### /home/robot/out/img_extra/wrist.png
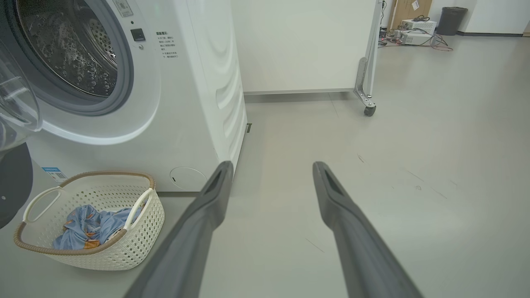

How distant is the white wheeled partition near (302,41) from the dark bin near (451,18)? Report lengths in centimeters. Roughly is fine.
247
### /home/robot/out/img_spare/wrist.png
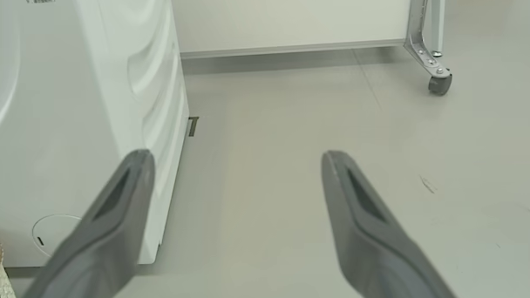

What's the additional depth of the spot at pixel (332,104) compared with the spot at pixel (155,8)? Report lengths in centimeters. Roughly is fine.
34
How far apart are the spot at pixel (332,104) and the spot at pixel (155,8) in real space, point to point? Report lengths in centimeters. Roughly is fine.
50
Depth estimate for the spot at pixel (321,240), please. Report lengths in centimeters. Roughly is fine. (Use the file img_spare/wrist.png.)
69
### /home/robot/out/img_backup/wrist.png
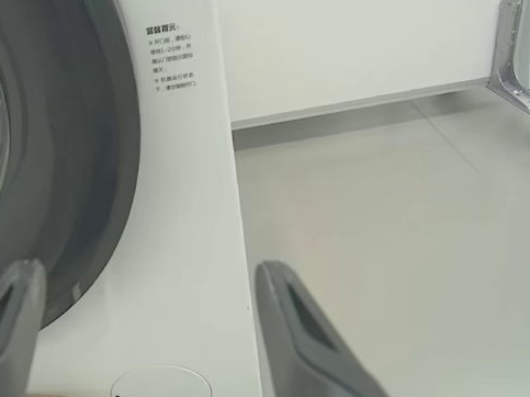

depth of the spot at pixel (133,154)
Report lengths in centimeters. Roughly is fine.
36
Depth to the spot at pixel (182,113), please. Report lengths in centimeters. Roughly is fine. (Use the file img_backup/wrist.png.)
40
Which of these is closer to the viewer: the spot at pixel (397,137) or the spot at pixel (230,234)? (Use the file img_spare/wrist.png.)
spot at pixel (230,234)
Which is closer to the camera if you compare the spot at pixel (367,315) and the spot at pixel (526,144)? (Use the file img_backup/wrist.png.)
spot at pixel (367,315)
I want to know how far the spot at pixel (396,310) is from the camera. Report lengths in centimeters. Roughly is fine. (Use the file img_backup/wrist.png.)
79
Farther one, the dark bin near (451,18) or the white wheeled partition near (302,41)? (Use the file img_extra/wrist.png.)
dark bin
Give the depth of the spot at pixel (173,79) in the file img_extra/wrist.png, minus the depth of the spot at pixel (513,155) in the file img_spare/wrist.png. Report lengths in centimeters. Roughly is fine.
-44
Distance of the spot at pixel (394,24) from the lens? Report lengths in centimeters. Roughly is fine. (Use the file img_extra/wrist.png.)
240
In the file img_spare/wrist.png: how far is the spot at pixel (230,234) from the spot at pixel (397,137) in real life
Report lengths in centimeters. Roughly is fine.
44
